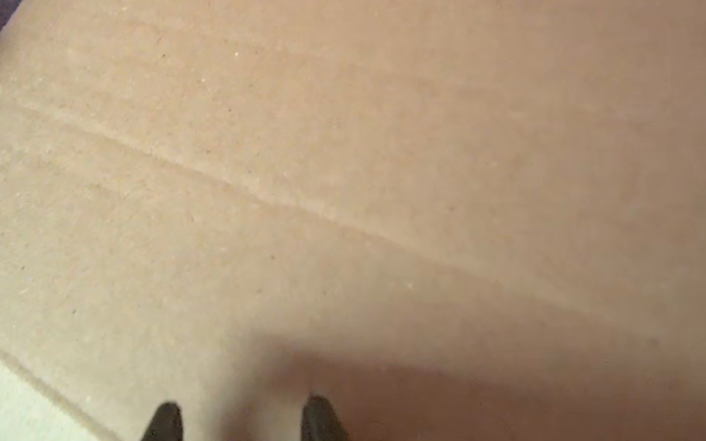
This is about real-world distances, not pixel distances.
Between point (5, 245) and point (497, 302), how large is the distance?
0.412ft

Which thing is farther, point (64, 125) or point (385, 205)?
point (64, 125)

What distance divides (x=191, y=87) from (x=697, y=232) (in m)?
0.115

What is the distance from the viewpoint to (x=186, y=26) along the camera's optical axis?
0.475ft

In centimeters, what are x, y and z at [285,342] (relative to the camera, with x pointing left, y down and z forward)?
(1.6, 2.4, 11.8)

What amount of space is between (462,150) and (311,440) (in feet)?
0.213

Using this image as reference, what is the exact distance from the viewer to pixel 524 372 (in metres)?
0.115

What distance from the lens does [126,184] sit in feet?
0.433

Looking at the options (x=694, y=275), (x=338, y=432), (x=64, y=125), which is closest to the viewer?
(x=338, y=432)

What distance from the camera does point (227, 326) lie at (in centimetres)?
11.9

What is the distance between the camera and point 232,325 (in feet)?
0.389

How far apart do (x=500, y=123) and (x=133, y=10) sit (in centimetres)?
11.4

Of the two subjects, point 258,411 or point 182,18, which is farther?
point 182,18

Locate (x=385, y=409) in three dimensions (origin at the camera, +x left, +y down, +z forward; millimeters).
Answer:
(-5, 34, 115)

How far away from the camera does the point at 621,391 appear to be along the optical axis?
0.372ft

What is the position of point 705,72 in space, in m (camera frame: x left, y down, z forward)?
(-0.069, -0.029, 0.121)

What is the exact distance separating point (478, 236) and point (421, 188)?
0.047ft

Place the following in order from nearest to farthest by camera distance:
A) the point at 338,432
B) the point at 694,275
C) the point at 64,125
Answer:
the point at 338,432, the point at 694,275, the point at 64,125

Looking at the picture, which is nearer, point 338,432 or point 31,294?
point 338,432

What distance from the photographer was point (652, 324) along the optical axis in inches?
4.51

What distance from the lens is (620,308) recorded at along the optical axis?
11.6 centimetres

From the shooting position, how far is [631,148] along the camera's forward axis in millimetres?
119

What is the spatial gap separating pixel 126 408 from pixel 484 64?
109 mm
